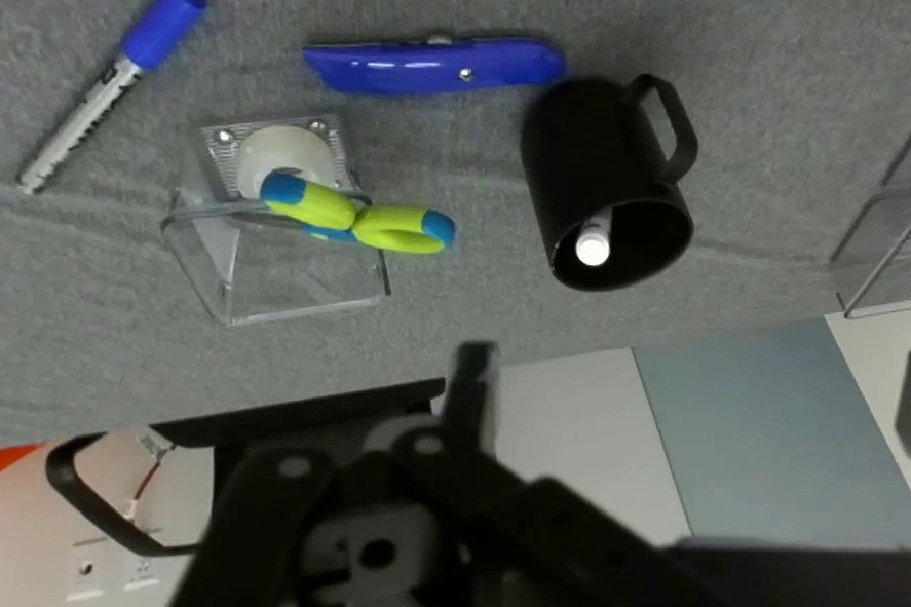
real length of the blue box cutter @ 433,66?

Looks like 14 centimeters.

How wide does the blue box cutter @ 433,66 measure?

Maybe 3 centimeters.

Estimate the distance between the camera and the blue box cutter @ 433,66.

Its depth is about 41 centimeters.

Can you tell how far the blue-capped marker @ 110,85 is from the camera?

Its depth is about 37 centimeters.

